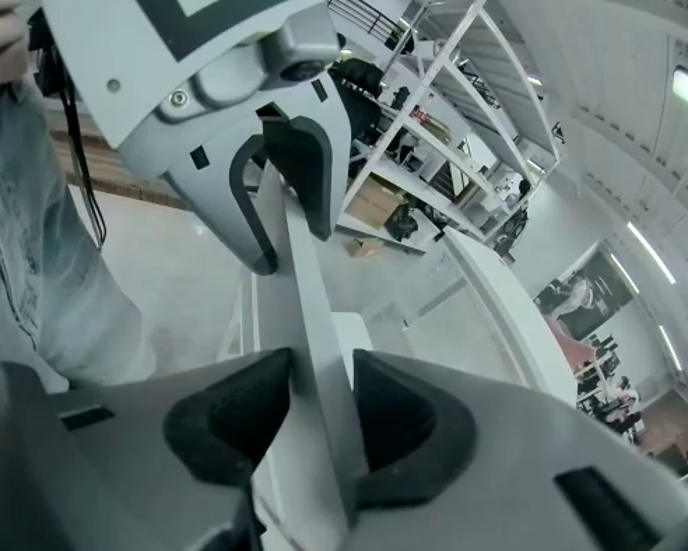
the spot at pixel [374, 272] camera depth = 1762 millimetres.
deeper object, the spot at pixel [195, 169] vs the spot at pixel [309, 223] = The spot at pixel [309, 223].
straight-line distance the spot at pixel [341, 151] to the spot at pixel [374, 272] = 1664 millimetres.
